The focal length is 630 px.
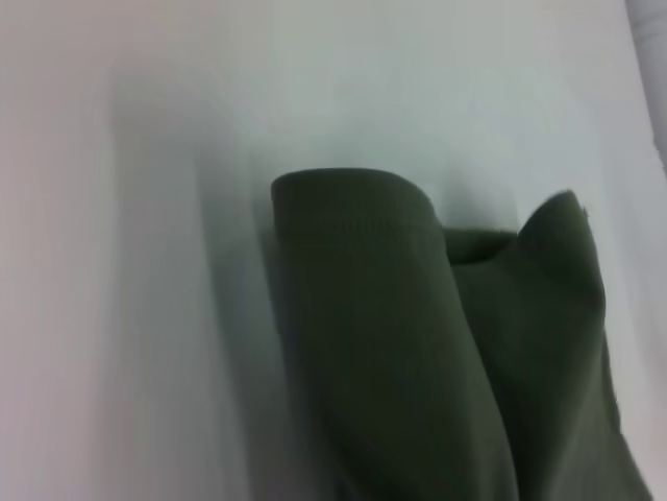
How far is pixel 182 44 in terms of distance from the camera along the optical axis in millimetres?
225

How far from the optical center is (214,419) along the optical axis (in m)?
0.196

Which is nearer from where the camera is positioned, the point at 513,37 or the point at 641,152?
the point at 513,37

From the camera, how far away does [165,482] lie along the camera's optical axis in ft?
0.585

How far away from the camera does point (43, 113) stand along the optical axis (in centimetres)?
17.9

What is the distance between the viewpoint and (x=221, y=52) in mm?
240

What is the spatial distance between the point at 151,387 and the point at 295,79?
5.79 inches

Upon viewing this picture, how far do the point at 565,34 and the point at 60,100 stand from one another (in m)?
0.546

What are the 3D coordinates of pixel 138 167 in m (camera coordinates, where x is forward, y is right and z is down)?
(0.198, -0.058, -0.027)

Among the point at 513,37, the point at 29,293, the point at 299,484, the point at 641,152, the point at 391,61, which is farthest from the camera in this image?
the point at 641,152

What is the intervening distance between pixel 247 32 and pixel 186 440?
6.20 inches

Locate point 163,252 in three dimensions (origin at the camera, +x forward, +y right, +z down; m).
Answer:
(0.197, -0.051, -0.001)

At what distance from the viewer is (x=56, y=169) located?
0.582 ft

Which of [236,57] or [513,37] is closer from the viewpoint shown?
[236,57]

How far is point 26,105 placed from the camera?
0.575 ft

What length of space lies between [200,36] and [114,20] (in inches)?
1.41

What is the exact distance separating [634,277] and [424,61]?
35.0 centimetres

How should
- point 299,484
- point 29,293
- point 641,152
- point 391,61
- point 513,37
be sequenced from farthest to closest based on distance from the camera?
point 641,152
point 513,37
point 391,61
point 299,484
point 29,293

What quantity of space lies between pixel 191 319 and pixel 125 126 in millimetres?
63

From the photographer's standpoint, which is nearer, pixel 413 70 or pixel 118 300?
pixel 118 300

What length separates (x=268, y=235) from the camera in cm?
23.4

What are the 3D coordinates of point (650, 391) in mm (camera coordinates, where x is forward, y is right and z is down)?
(554, 280, 118)

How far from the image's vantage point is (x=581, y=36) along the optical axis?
25.66 inches
